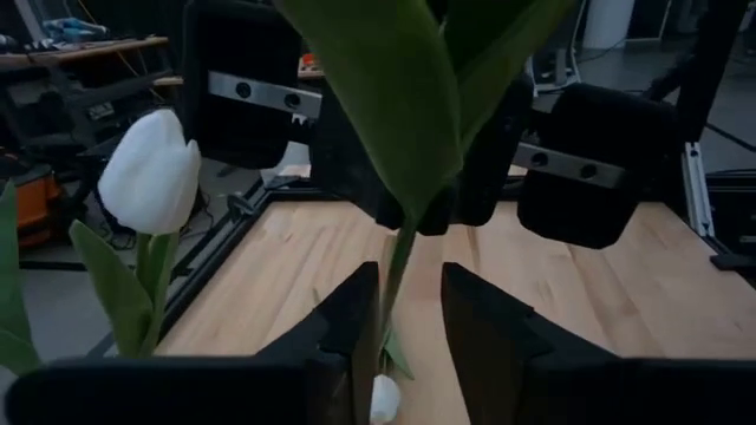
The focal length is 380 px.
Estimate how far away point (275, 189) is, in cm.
78.7
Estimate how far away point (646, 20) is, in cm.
482.2
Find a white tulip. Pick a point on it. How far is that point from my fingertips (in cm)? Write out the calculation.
Where the fingertips would meet: pixel (415, 282), depth ~ 11.0 cm
White tulip: pixel (148, 183), depth ~ 14.1 cm
Ahead = object depth - fingertip depth = 14.1 - 11.0 = 3.1 cm
Right of the fingertips ~ -9.6 cm
Down from the fingertips ~ -3.1 cm
Total distance = sqrt(ahead**2 + right**2 + down**2) = sqrt(3.1**2 + (-9.6)**2 + (-3.1)**2) = 10.6 cm
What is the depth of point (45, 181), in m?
2.222
